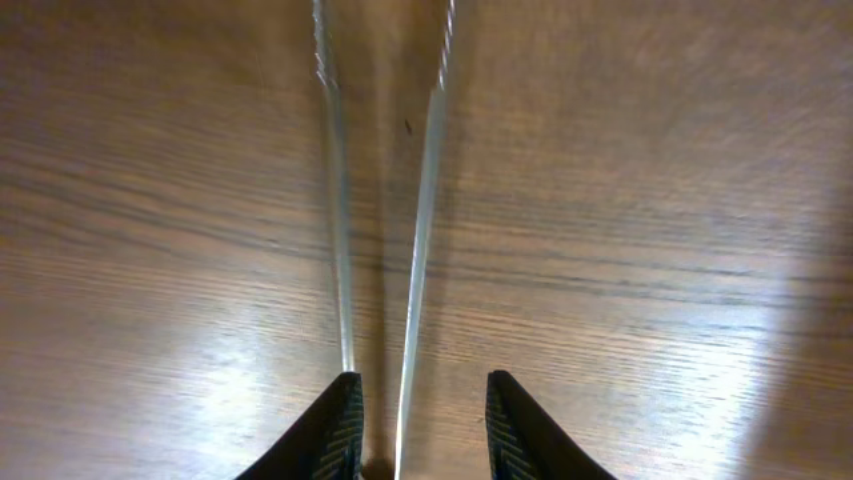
### Measure the sideways offset of the thin metal utensil at (x=433, y=139) from the jaws. (in cm)
right 0.3 cm

### Looking down the gripper's axis, how far ahead of the tips is the thin metal utensil at (x=433, y=139) in cm?
7.5 cm

### In the eye-in-hand camera, how far vertically is the thin metal utensil at (x=433, y=139) from the gripper's approach line in cm?
up 3.9 cm

